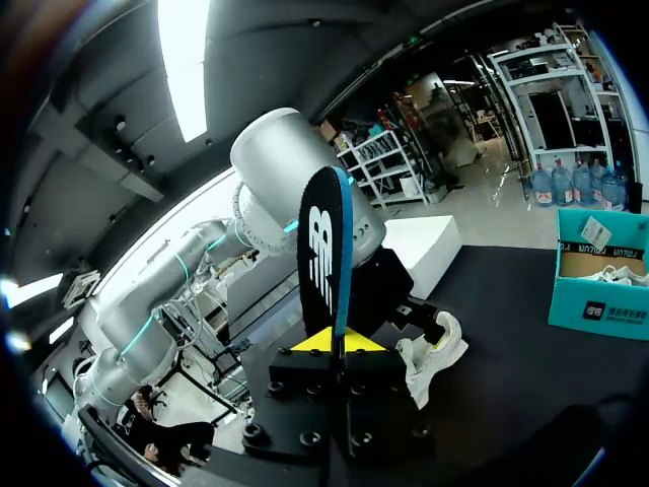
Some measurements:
Camera distance of point <413, 335>? [m]
=> 0.55
Please tell me the depth of point <203, 152> as seen from the camera. [m]
=> 3.74
point <508, 175> further than 6 m from cam
=> no
Report the depth value at point <427, 373>. [m]
=> 0.36
Estimate how far point <427, 373> lies from point <487, 331> in the physical scene. [m]
=> 0.21
Give me the depth of point <365, 97>. [m]
=> 3.09
How far does point <212, 212> lie from the point of view of this shot? [m]
=> 4.11
